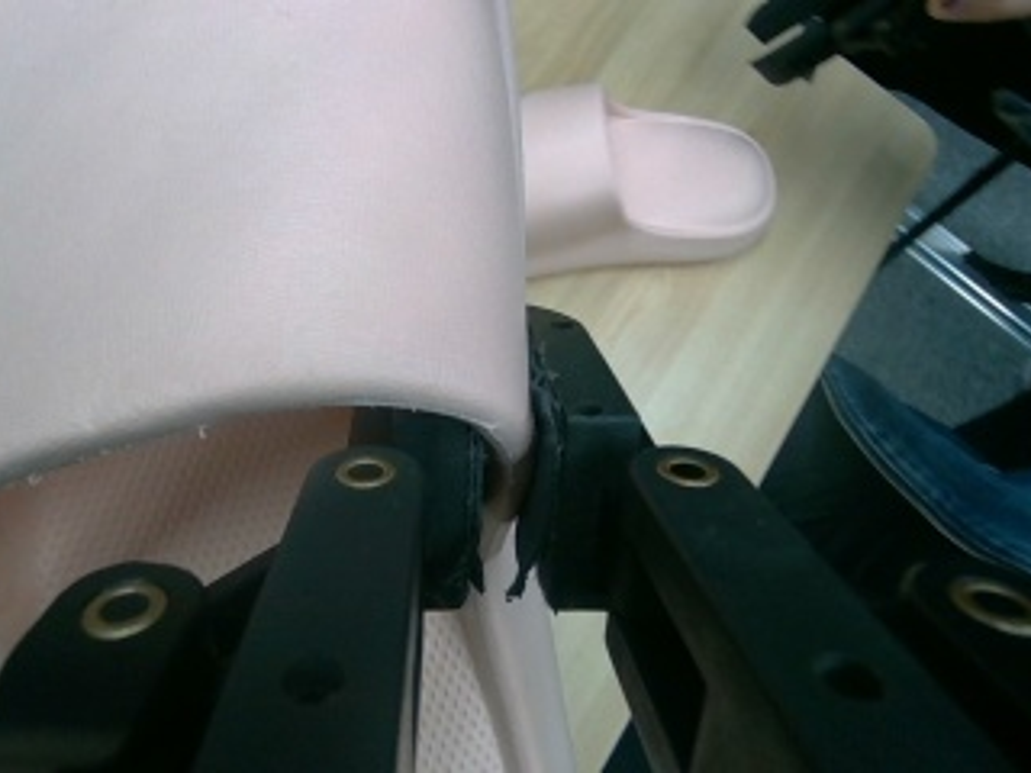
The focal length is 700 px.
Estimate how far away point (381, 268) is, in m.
0.09
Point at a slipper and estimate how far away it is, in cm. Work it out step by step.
Position in the image: (649, 185)
Endpoints: (641, 112), (655, 263)
Apparent size = √((655 - 641)² + (263 - 112)²) = 152 px
Physical size ≈ 9.1 cm
Distance from the camera = focal length × physical size / apparent size = 700 × 9.1 / 152 = 41.9 cm
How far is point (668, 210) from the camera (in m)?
0.40
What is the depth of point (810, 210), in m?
0.46
